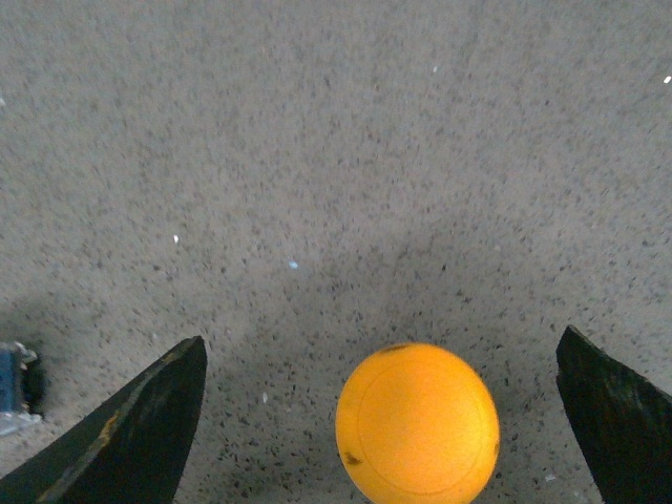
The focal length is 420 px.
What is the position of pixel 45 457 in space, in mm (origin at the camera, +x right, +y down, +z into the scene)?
(-44, 30, 63)

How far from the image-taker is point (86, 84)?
0.803 feet

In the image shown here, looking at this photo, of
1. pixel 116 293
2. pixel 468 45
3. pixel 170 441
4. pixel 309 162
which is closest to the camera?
pixel 170 441

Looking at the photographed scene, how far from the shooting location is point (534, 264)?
196 mm

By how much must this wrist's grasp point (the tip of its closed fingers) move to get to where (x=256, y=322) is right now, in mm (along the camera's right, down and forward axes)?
(-43, 7, 82)

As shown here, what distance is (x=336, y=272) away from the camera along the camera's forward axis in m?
0.194

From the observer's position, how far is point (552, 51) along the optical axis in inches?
10.15

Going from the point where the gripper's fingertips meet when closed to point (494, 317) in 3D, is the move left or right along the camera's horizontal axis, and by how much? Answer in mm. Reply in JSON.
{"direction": "right", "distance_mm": 61}

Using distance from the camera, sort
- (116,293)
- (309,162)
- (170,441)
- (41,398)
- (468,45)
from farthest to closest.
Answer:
(468,45), (309,162), (116,293), (41,398), (170,441)

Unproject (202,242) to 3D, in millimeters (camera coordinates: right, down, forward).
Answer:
(-64, -8, 200)

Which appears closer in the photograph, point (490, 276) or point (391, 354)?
point (391, 354)

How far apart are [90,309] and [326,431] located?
0.116m

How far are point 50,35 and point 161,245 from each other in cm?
18.0

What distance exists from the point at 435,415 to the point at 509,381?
0.104 m

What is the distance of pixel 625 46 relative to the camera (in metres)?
0.260

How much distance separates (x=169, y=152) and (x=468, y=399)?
7.81 inches

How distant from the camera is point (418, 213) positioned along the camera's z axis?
208 millimetres

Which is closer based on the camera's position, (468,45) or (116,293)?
(116,293)

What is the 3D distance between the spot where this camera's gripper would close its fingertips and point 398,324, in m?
0.085

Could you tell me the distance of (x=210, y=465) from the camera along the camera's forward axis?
0.524 feet

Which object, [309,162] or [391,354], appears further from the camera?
[309,162]

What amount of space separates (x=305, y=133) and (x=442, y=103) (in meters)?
0.081

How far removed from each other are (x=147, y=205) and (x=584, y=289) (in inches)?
8.39

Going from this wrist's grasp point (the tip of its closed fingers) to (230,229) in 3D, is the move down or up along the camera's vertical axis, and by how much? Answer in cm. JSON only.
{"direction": "up", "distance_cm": 3.5}

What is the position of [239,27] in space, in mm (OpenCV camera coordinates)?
(-61, -148, 268)

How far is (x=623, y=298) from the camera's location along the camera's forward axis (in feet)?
0.623

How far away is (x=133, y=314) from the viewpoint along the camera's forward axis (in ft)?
0.604
